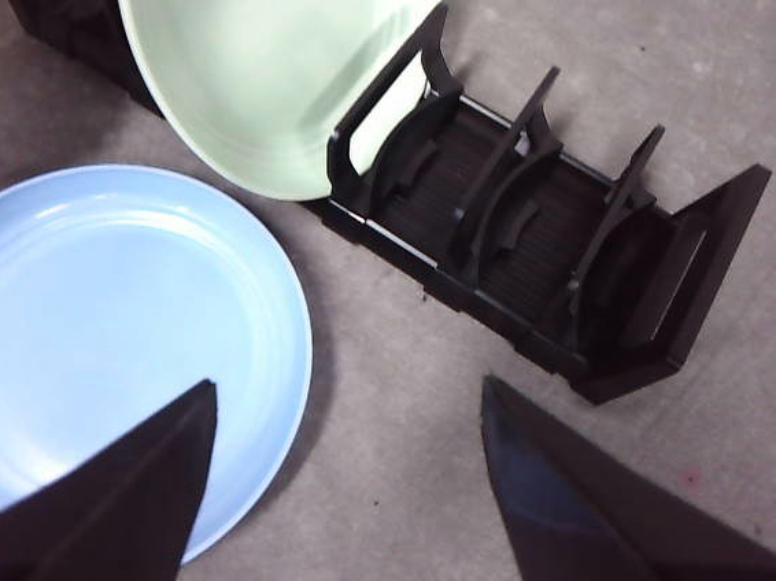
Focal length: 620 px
Aligning the TCP with the blue plate at pixel (98, 289) requires a shift to the left.
Lining up the fingers on the pale green plate at pixel (262, 25) means moving them 0.04 m left and 0.07 m up.
From the viewpoint of this photo, the blue plate at pixel (98, 289) is 0.32 m away.
